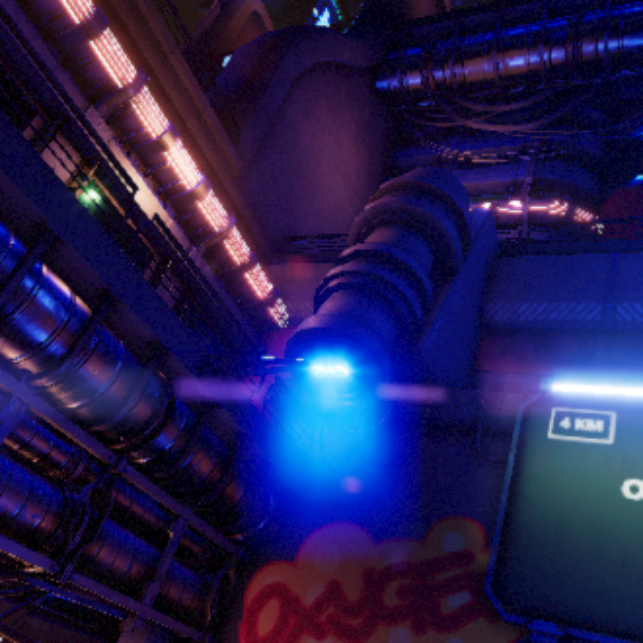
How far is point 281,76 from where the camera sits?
29.1m

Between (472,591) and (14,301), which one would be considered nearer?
(14,301)

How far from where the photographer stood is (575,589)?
12.2 m

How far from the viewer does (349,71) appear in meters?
36.5

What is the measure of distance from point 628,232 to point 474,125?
10.3m

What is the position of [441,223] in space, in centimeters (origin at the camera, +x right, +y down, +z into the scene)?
(331, -261, 1756)

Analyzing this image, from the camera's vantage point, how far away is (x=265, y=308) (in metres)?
23.5

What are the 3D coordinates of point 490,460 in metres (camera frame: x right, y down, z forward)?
(4.14, 3.47, 14.96)

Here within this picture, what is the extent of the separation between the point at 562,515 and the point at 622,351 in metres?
7.01

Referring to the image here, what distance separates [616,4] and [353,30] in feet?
47.7

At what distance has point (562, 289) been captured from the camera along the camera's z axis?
19804 mm

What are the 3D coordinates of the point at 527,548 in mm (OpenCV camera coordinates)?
(4486, 4985, 13061)

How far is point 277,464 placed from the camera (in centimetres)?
1545

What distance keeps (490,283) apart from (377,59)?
870 inches

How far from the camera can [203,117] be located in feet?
78.6

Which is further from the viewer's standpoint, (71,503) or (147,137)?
(147,137)

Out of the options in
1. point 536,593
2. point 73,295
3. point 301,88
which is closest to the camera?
point 73,295

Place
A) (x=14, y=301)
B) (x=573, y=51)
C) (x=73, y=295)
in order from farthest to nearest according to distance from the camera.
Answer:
(x=573, y=51) > (x=73, y=295) > (x=14, y=301)

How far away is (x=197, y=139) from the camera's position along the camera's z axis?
22815 millimetres

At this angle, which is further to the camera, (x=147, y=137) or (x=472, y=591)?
(x=147, y=137)

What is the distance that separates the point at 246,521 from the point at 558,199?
27.8 metres

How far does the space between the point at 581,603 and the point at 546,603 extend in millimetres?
676

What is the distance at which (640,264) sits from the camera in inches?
761
